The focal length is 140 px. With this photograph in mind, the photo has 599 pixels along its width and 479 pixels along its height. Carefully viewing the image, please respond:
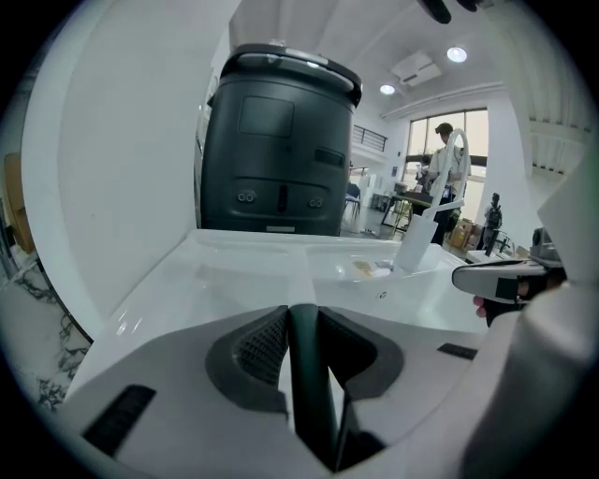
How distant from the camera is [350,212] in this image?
359.3 cm

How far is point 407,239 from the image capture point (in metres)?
0.251

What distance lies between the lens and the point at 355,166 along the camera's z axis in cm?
532.6

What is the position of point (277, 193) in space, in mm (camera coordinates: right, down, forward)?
(-72, -140, 430)

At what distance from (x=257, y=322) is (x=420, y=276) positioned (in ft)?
1.093

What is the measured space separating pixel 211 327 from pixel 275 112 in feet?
1.632

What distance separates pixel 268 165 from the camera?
391 millimetres

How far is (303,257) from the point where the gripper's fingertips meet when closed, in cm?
12.7

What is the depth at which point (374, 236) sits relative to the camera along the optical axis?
2.078m

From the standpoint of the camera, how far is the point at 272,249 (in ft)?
0.781

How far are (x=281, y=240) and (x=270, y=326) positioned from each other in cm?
18.2

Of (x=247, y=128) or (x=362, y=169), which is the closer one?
(x=247, y=128)

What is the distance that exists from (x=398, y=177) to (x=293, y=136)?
6.297m

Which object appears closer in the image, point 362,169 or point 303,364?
point 303,364

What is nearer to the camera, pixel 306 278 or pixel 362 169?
pixel 306 278

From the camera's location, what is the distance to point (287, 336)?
0.314 ft

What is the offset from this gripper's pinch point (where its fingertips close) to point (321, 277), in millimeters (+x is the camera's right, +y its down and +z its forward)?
(24, 7, 99)

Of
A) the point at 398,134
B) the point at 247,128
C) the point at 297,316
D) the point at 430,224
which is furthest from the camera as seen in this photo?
the point at 398,134

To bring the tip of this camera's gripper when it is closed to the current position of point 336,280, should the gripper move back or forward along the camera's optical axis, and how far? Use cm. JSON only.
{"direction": "forward", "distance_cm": 10.0}

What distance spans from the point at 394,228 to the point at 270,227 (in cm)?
298.8

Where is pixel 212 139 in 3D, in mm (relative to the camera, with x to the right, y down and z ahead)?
(-267, -299, 341)

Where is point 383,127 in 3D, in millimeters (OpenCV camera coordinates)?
(3468, -4625, 4547)

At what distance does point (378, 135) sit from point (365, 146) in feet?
2.768

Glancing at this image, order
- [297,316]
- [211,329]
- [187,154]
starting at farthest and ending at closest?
[187,154] → [297,316] → [211,329]

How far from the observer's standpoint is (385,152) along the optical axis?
4932 millimetres

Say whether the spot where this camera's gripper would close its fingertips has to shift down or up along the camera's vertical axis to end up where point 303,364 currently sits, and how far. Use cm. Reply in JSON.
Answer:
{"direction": "down", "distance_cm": 3.2}

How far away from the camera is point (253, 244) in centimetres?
23.5
